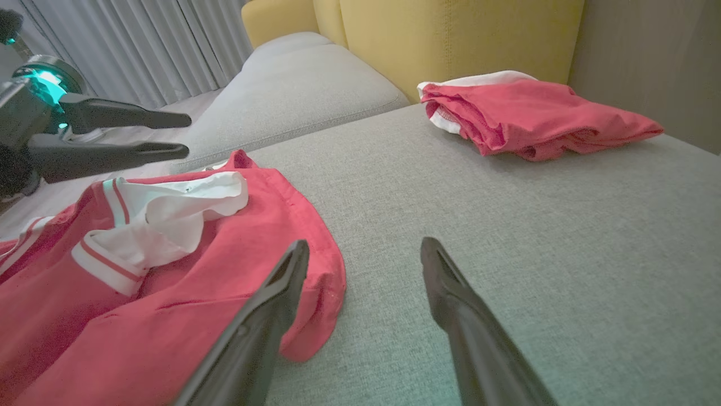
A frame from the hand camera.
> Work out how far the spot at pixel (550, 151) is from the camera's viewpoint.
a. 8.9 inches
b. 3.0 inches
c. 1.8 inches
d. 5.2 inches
a
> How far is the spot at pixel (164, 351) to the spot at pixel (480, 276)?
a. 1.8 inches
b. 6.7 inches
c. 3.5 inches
b
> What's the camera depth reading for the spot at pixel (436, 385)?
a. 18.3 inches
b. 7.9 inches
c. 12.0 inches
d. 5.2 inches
d
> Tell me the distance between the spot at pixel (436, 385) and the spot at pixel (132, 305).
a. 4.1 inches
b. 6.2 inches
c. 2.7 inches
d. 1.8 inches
b
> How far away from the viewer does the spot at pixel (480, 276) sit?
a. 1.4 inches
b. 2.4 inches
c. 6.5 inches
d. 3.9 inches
c
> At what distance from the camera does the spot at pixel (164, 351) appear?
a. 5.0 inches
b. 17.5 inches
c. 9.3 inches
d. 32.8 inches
a
